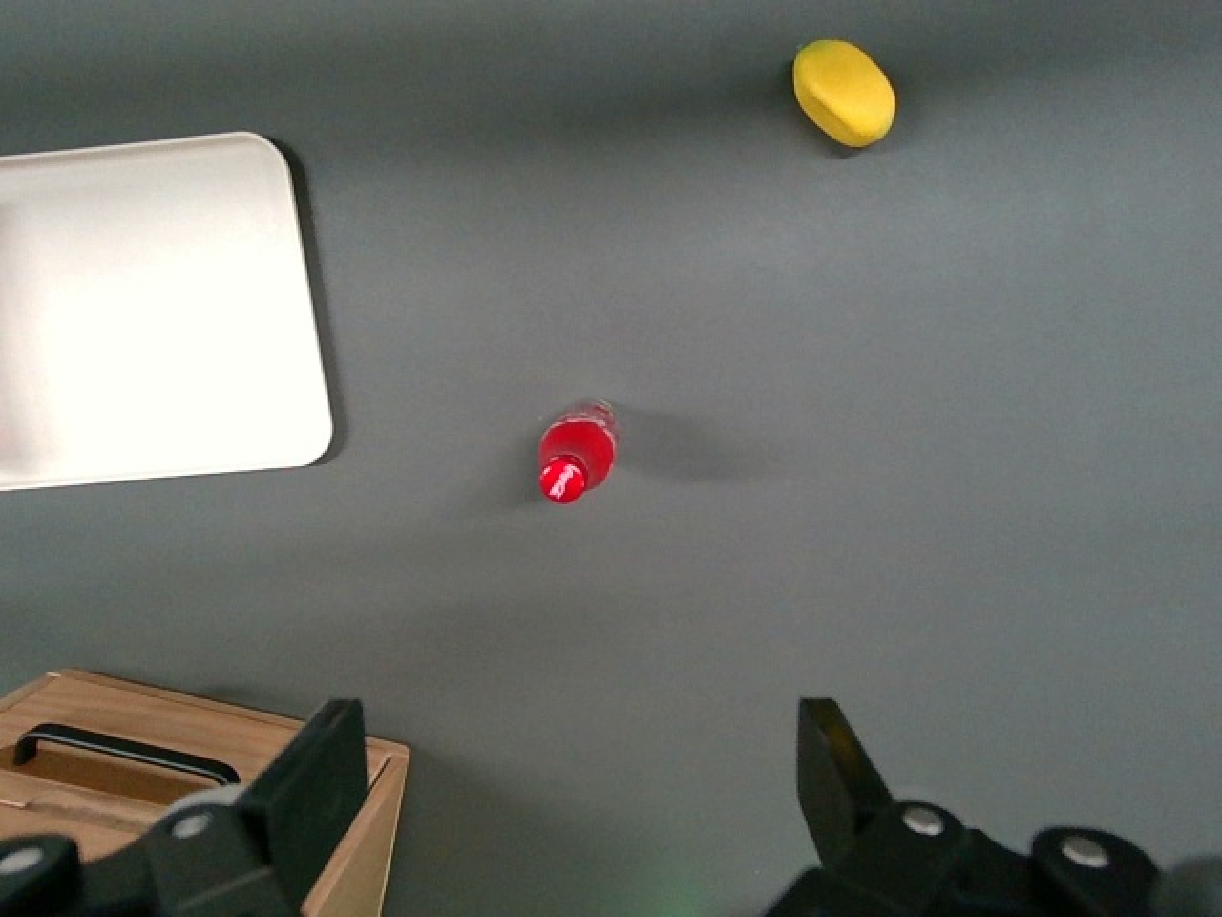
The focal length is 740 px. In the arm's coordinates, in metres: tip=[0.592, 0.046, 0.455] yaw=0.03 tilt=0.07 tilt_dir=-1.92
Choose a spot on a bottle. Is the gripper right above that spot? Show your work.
Bottle: pixel (575, 453)
Where the gripper would land: (624, 416)
Offset right in the picture ≈ -0.028 m
Offset up in the picture ≈ -0.002 m
Picture right, in the arm's axes = (cos(yaw), sin(yaw)) = (cos(0.03), sin(0.03)) = (1.000, 0.030)
Picture up, in the arm's axes = (-sin(yaw), cos(yaw)) = (-0.030, 1.000)
Move = offset right · picture right + offset up · picture up = -0.028 · (1.000, 0.030) + (-0.002) · (-0.030, 1.000) = (-0.028, -0.003) m
Target = tip + move = (0.592, 0.046) + (-0.028, -0.003) = (0.564, 0.043) m
Length of the move = √((-0.028)² + (-0.003)²) = 0.028 m
Lined up (within 0.02 m)? 0.028 ≥ 0.02, so no
